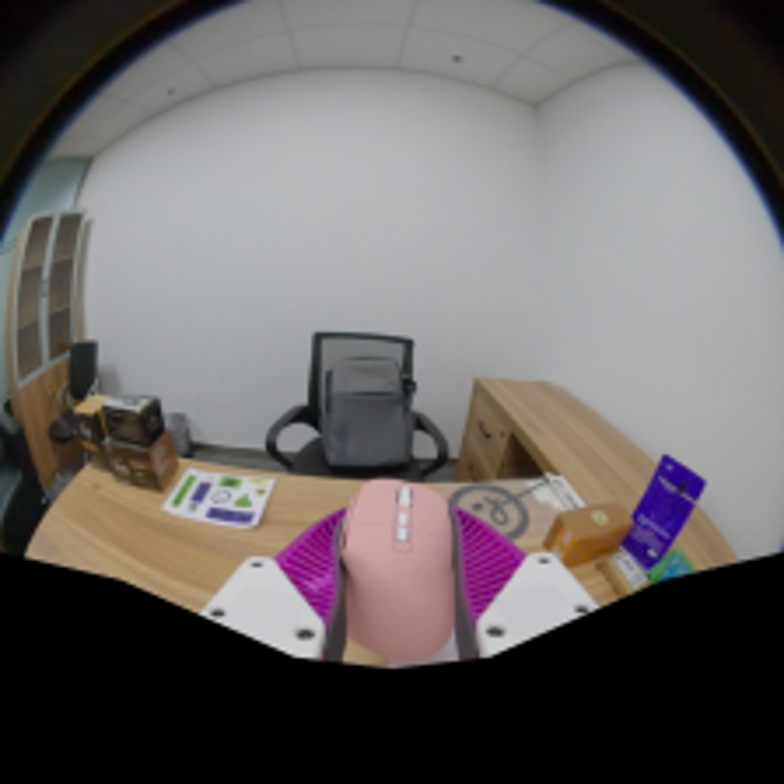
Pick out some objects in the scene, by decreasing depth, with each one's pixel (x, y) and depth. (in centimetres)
- black office chair: [327, 348]; 123.4 cm
- gray backpack: [369, 414]; 109.7 cm
- white sticker sheet: [215, 498]; 46.2 cm
- brown cardboard box: [596, 530]; 36.0 cm

